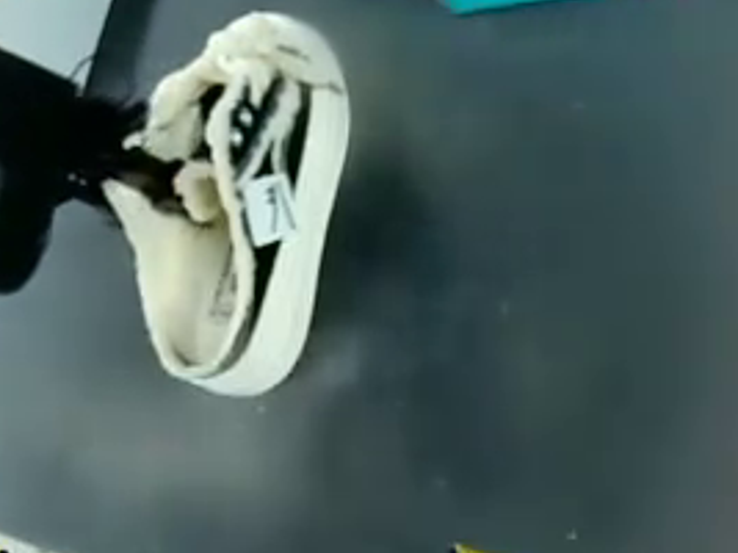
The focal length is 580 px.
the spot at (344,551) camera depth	270 mm.
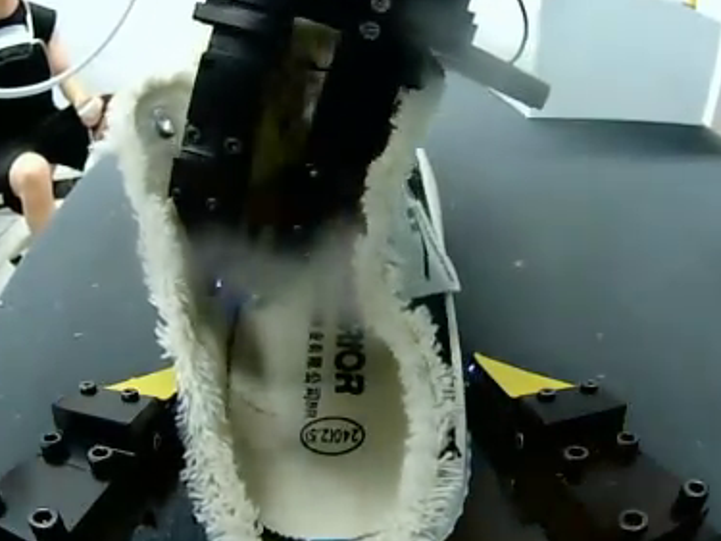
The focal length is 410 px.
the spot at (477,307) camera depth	169 mm.
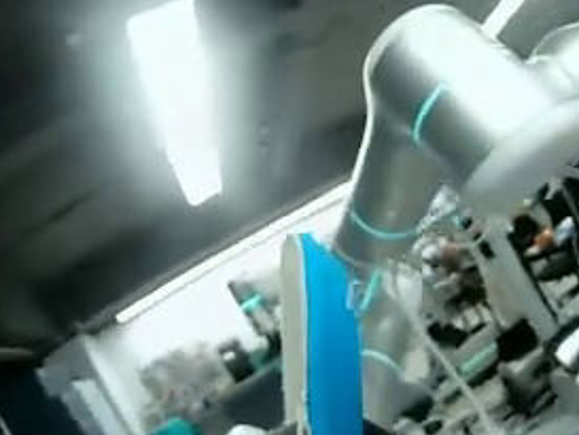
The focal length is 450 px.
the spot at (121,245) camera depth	5090 mm.
